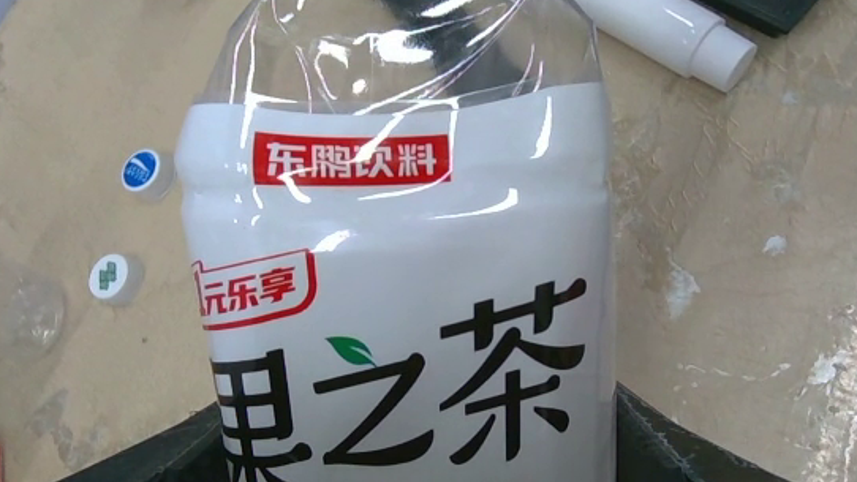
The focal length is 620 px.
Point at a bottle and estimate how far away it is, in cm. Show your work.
Position in the image: (391, 160)
Edge pixels: (197, 284), (611, 277)
Apparent span = √((611 - 197)² + (284 - 277)²) = 414 px
Physical span ≈ 6.1 cm
Distance = focal length · physical span / apparent span = 620 · 6.1 / 414 = 9.1 cm
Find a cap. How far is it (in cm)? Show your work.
Position in the image: (114, 283)
Edge pixels: (89, 279), (143, 279)
Apparent span = 143 - 89 = 54 px
Physical span ≈ 3.2 cm
Distance = focal length · physical span / apparent span = 620 · 3.2 / 54 = 36.7 cm
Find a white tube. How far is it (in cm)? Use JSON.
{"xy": [644, 15], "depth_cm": 30.4}
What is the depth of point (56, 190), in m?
0.420
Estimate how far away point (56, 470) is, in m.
0.354
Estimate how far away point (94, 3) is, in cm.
46.7
